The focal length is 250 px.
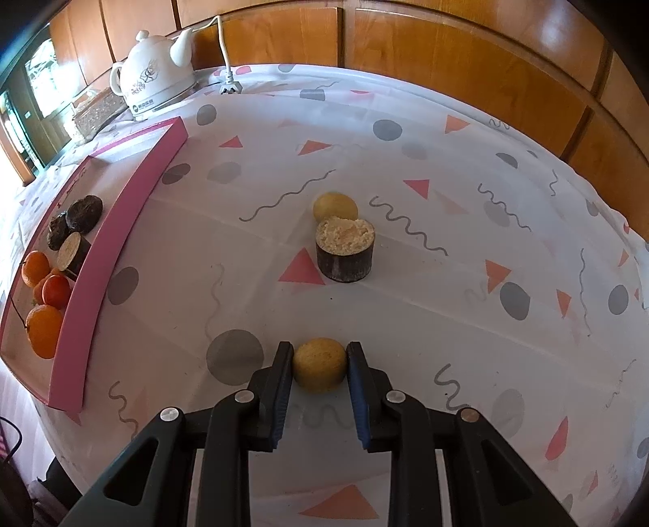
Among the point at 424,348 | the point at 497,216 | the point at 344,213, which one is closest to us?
the point at 424,348

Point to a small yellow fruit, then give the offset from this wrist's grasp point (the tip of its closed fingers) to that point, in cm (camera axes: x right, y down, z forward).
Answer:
(319, 366), offset (-0.1, -0.2, -2.8)

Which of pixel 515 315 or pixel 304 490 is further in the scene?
pixel 515 315

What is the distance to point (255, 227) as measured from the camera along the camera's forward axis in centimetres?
16.2

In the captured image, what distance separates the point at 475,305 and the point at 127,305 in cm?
22.8

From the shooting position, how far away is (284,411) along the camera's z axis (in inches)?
3.27

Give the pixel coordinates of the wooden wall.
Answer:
(446, 49)

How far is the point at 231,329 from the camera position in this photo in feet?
0.42

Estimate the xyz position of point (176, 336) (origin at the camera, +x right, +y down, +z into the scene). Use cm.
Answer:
(-8.1, 3.0, 12.4)

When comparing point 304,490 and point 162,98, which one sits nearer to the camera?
point 304,490

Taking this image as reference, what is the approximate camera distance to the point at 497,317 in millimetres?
131

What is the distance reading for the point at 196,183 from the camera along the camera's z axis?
185 millimetres

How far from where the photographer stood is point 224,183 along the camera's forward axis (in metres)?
0.18

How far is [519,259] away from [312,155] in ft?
0.65

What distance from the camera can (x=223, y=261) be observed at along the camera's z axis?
0.487 ft

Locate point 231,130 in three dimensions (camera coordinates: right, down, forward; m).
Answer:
(-0.098, -0.170, 0.227)

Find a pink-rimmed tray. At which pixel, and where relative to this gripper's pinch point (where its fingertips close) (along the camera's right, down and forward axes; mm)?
(122,227), offset (-154, -79, 16)

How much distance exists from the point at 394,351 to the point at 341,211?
85 millimetres

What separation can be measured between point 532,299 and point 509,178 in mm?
129

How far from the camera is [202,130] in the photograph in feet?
0.76
